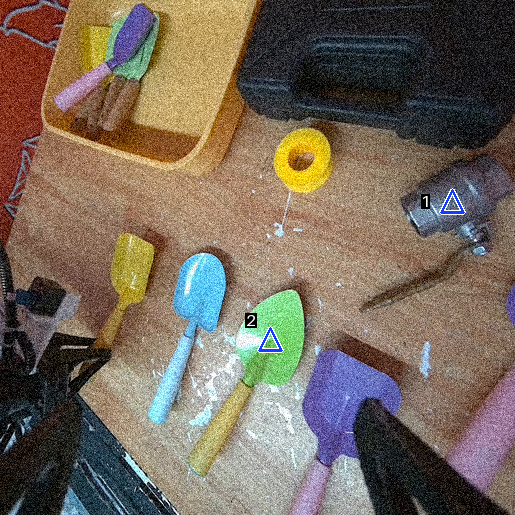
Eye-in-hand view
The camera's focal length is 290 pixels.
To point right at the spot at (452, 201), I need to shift 0.179 meters right and 0.021 meters up.
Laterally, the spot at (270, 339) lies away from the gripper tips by 0.055 meters right.
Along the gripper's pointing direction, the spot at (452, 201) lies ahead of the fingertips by 0.154 meters.
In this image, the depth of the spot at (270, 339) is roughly 0.319 meters.
